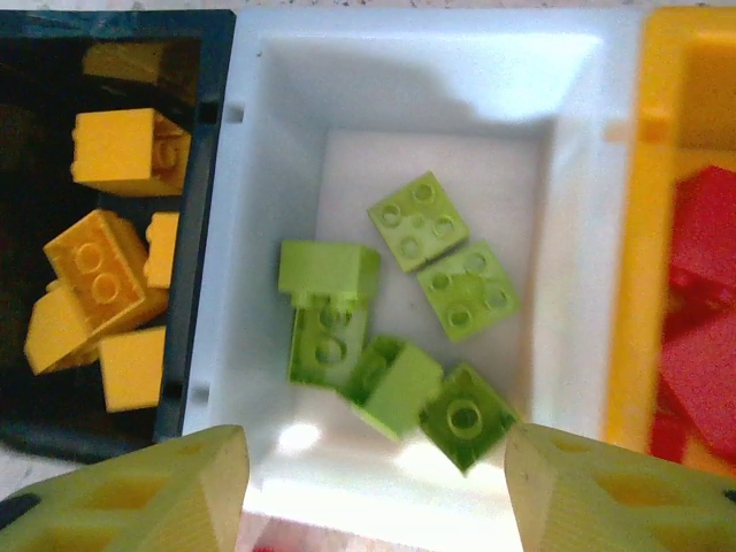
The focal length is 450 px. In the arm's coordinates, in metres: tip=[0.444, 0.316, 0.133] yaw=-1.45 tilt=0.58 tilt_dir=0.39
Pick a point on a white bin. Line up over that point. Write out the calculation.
White bin: at (349, 102)
Going straight down, the gripper lands at: (411, 392)
Offset right in the image ≈ -0.023 m
Offset up in the image ≈ 0.115 m
Image right, in the arm's axes = (cos(yaw), sin(yaw)) = (cos(-1.45), sin(-1.45)) = (0.121, -0.993)
Image up, in the arm's axes = (-sin(yaw), cos(yaw)) = (0.993, 0.121)
Move = offset right · image right + offset up · image up = -0.023 · (0.121, -0.993) + 0.115 · (0.993, 0.121) = (0.111, 0.037) m
Goal = tip + move = (0.444, 0.316) + (0.111, 0.037) = (0.555, 0.353) m
Length of the move = √(0.111² + 0.037²) = 0.117 m
Lined up already (within 0.02 m)? 0.117 ≥ 0.02, so no
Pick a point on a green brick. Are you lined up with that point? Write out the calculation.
Green brick: at (468, 419)
Going straight down, the gripper lands at: (411, 392)
Offset right in the image ≈ 0.022 m
Offset up in the image ≈ -0.013 m
Image right, in the arm's axes = (cos(yaw), sin(yaw)) = (cos(-1.45), sin(-1.45)) = (0.121, -0.993)
Image up, in the arm's axes = (-sin(yaw), cos(yaw)) = (0.993, 0.121)
Move = offset right · image right + offset up · image up = 0.022 · (0.121, -0.993) + (-0.013) · (0.993, 0.121) = (-0.010, -0.023) m
Goal = tip + move = (0.444, 0.316) + (-0.010, -0.023) = (0.434, 0.293) m
Length of the move = √((-0.010)² + (-0.023)²) = 0.025 m
Lined up (within 0.02 m)? 0.025 ≥ 0.02, so no
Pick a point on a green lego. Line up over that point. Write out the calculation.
Green lego: at (418, 221)
Going straight down, the gripper lands at: (411, 392)
Offset right in the image ≈ 0.003 m
Offset up in the image ≈ 0.067 m
Image right, in the arm's axes = (cos(yaw), sin(yaw)) = (cos(-1.45), sin(-1.45)) = (0.121, -0.993)
Image up, in the arm's axes = (-sin(yaw), cos(yaw)) = (0.993, 0.121)
Move = offset right · image right + offset up · image up = 0.003 · (0.121, -0.993) + 0.067 · (0.993, 0.121) = (0.067, 0.005) m
Goal = tip + move = (0.444, 0.316) + (0.067, 0.005) = (0.511, 0.321) m
Length of the move = √(0.067² + 0.005²) = 0.067 m
Lined up already (within 0.02 m)? 0.067 ≥ 0.02, so no
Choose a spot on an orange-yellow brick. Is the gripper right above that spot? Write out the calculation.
Orange-yellow brick: at (131, 152)
Going straight down, the gripper lands at: (411, 392)
Offset right in the image ≈ -0.122 m
Offset up in the image ≈ 0.101 m
Image right, in the arm's axes = (cos(yaw), sin(yaw)) = (cos(-1.45), sin(-1.45)) = (0.121, -0.993)
Image up, in the arm's axes = (-sin(yaw), cos(yaw)) = (0.993, 0.121)
Move = offset right · image right + offset up · image up = -0.122 · (0.121, -0.993) + 0.101 · (0.993, 0.121) = (0.086, 0.133) m
Goal = tip + move = (0.444, 0.316) + (0.086, 0.133) = (0.530, 0.449) m
Length of the move = √(0.086² + 0.133²) = 0.158 m
Lined up (within 0.02 m)? 0.158 ≥ 0.02, so no
